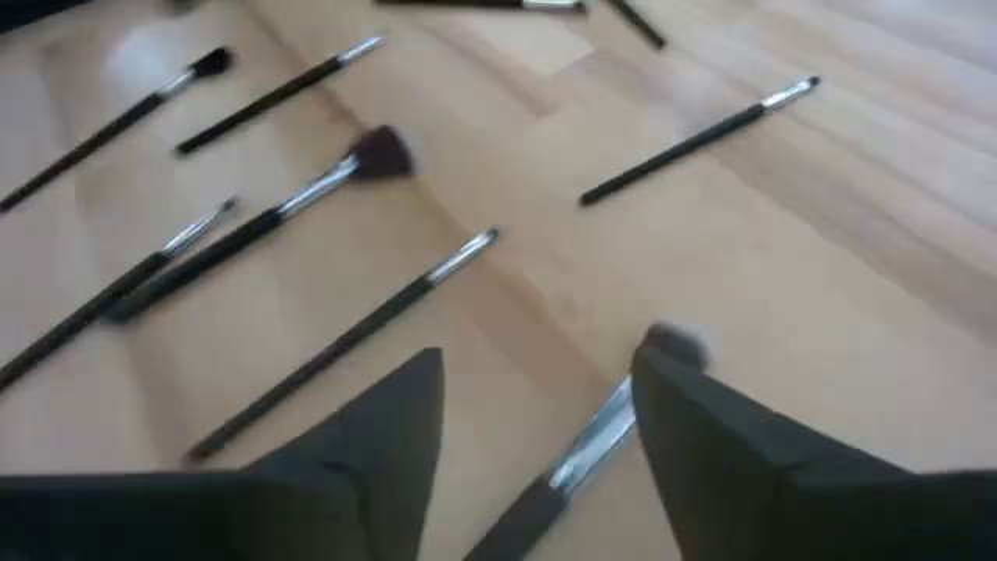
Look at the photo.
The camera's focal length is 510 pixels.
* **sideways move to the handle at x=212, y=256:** 13.3 cm to the left.
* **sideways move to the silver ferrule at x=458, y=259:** 2.5 cm to the left.
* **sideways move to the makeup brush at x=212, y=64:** 18.1 cm to the left.
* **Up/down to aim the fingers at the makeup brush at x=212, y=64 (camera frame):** Up.
